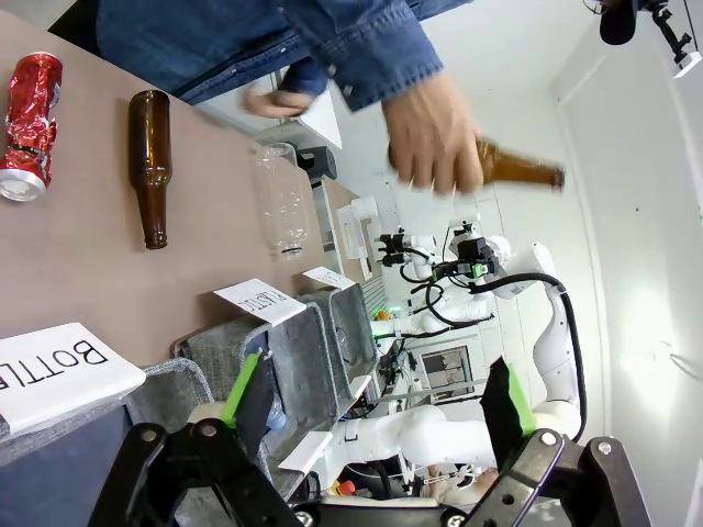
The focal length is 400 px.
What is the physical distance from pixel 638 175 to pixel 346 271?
2.140m

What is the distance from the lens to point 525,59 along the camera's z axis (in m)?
2.638

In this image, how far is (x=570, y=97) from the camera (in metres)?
2.828

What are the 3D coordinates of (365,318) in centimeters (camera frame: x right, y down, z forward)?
(3.6, 12.8, 102.6)

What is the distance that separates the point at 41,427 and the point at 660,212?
9.806 ft

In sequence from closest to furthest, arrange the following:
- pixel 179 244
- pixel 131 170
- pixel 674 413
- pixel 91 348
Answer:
pixel 91 348, pixel 131 170, pixel 179 244, pixel 674 413

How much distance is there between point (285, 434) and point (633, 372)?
11.556ft

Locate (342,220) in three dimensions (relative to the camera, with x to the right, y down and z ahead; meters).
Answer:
(-0.050, -0.265, 2.138)

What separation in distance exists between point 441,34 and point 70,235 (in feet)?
8.941

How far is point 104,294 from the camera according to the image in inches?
13.98

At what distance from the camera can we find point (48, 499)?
0.219 meters

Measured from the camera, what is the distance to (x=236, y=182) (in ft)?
2.260

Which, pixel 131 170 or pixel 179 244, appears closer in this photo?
pixel 131 170

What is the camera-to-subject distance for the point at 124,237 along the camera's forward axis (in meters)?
0.398

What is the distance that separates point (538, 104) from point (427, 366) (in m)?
2.585

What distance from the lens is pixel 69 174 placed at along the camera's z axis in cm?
32.5

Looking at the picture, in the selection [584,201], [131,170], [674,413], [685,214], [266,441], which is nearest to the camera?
[131,170]

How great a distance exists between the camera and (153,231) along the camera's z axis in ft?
1.343

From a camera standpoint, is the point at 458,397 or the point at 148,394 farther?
the point at 458,397

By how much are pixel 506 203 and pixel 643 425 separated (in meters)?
2.464

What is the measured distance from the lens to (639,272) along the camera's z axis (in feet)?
8.319

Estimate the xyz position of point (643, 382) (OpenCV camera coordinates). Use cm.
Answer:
(252.1, 98.0, 269.6)

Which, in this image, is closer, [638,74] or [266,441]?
[266,441]
